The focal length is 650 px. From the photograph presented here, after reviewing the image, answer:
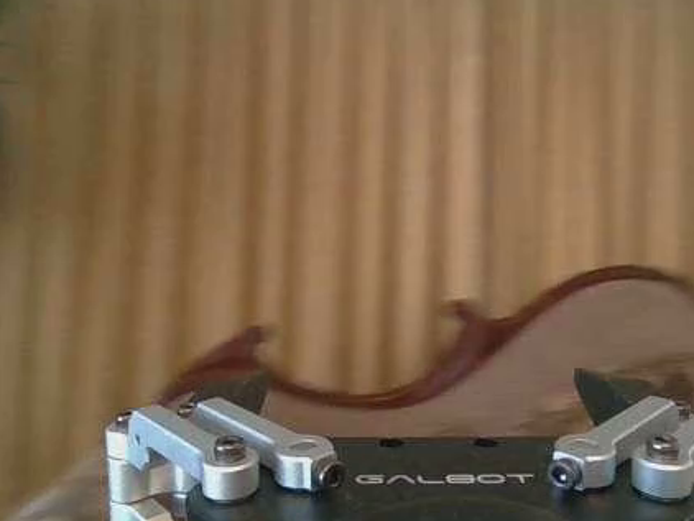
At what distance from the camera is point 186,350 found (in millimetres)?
1739

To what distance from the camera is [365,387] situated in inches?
69.35

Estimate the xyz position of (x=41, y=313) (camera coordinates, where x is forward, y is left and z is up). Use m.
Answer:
(1.717, 0.780, -0.133)

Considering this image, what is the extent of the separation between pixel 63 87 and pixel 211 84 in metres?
0.376

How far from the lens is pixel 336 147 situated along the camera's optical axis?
1.764 meters

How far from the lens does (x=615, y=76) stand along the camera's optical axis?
182.3 cm

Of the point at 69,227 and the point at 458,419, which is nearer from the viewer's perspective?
the point at 458,419

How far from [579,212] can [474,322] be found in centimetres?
60.9

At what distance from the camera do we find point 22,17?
170.7 centimetres

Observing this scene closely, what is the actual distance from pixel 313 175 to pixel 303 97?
214mm

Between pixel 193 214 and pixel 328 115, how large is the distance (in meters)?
0.448

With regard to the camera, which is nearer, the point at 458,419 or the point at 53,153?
the point at 458,419

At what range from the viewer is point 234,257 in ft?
5.731

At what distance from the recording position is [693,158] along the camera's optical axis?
1827 mm

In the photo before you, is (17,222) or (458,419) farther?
(17,222)

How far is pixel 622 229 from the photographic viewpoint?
1.816 meters

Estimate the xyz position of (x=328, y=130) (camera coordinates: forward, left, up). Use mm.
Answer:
(1763, 51, 356)

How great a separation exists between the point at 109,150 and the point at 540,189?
3.859ft

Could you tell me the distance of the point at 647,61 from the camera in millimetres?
1827

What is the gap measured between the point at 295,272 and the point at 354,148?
1.220 ft

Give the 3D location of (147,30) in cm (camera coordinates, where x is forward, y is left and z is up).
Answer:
(173.6, 53.3, 61.6)
